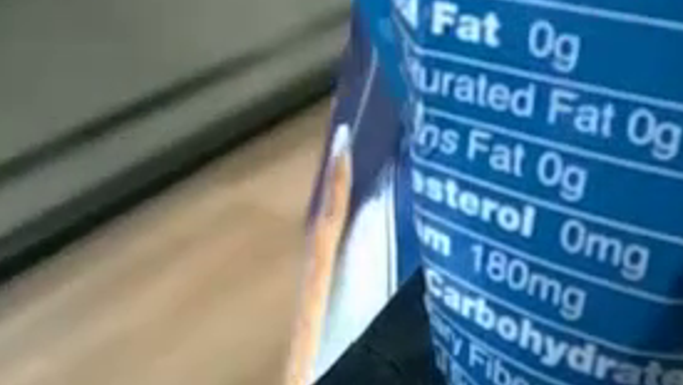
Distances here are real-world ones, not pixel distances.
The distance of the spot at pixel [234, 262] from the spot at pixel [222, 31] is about 190.8 cm.
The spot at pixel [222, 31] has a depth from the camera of 227.4 cm.
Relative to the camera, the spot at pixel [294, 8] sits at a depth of 238.4 cm.
